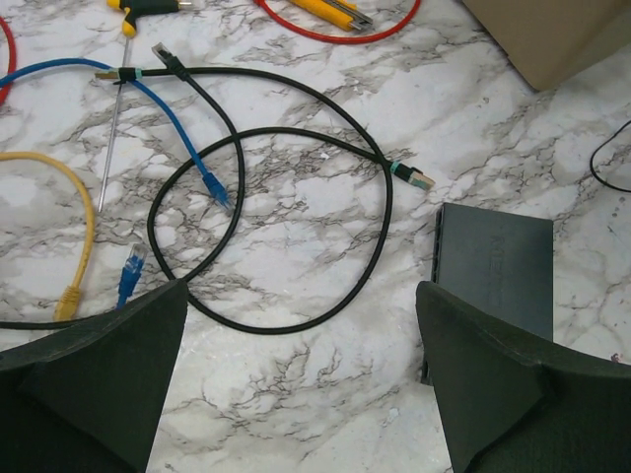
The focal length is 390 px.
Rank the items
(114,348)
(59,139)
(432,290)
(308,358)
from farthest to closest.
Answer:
(59,139)
(308,358)
(432,290)
(114,348)

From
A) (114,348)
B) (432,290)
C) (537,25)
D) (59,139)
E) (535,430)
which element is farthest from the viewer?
(59,139)

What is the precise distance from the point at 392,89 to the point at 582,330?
29.6 cm

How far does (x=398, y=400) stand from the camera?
0.323 m

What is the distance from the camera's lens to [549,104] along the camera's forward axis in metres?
0.407

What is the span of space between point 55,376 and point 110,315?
0.031m

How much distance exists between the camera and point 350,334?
33.7 cm

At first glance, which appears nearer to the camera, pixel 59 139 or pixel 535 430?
pixel 535 430

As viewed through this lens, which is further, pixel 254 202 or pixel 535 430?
pixel 254 202

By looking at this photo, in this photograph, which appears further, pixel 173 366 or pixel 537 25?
pixel 537 25

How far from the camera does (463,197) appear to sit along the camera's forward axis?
37.6 cm

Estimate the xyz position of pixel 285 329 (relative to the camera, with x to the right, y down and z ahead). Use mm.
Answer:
(-29, 76, 334)

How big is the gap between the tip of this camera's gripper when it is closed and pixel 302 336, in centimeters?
19.8

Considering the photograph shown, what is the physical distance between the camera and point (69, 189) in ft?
1.214

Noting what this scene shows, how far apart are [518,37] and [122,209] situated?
0.426 m

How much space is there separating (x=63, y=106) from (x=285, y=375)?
13.91 inches

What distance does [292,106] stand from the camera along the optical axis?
0.401 meters

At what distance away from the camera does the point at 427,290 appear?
0.137m

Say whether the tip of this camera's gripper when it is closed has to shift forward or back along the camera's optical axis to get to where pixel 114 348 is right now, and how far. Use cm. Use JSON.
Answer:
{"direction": "back", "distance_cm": 5.3}

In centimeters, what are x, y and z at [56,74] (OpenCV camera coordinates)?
(-27.9, -17.8, 40.7)

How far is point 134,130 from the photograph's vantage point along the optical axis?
1.278 feet

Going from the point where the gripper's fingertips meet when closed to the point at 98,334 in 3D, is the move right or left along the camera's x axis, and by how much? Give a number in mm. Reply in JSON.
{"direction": "left", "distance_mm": 46}

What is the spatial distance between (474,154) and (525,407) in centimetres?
35.9

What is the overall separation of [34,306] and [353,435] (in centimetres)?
29.9

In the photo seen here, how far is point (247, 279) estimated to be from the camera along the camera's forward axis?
0.349 metres

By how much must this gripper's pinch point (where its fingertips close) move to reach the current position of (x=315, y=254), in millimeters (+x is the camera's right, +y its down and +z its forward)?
(4, -6, 208)

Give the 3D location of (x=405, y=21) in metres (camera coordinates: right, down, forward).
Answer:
(0.098, -0.248, 0.431)
